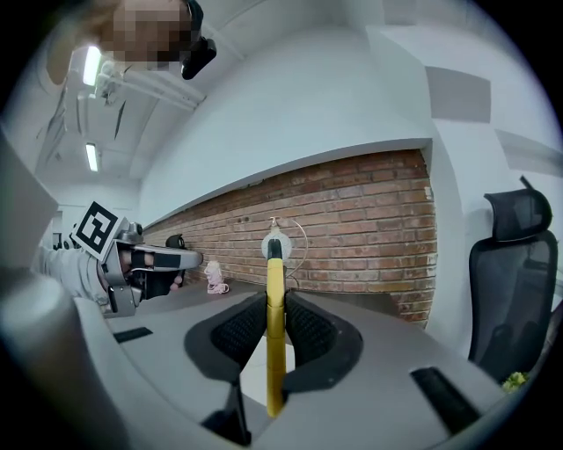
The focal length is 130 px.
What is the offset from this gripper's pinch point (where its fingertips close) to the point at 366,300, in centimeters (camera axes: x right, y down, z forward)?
(39.1, 27.0, 37.6)

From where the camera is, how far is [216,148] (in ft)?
2.91

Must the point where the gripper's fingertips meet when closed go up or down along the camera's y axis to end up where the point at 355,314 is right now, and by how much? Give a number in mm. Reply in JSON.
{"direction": "down", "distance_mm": 273}

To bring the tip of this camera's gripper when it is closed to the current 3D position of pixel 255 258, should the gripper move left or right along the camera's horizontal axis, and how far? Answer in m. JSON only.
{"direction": "left", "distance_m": 0.152}

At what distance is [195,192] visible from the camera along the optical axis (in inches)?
39.37

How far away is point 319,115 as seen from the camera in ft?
1.72

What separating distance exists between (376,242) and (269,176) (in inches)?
26.01

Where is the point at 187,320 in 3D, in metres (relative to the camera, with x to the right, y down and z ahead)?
(-0.378, 0.385, 0.415)

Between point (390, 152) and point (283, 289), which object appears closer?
point (283, 289)

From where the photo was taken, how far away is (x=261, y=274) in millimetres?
833

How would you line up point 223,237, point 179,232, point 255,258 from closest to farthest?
point 255,258 → point 223,237 → point 179,232

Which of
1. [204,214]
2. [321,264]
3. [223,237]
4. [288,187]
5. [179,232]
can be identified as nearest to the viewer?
[321,264]

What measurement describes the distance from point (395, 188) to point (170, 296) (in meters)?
1.33

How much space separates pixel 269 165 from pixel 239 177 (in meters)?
0.21

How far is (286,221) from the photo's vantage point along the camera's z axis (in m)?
0.76

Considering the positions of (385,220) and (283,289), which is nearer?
(283,289)

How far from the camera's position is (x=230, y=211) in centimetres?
97.4

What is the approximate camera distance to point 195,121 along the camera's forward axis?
1.14m

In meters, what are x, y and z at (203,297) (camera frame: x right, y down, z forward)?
(-0.429, 0.398, 0.641)

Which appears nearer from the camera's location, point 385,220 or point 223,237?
point 385,220

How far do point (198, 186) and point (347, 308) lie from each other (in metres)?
1.27

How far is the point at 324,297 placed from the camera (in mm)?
581

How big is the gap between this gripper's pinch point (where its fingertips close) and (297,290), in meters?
0.68

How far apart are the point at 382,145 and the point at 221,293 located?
110.9 cm

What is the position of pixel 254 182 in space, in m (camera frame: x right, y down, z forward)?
(-0.169, -0.305, 0.866)

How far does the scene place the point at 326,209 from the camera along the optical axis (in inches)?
25.60

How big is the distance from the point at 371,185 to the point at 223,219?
1.01 m
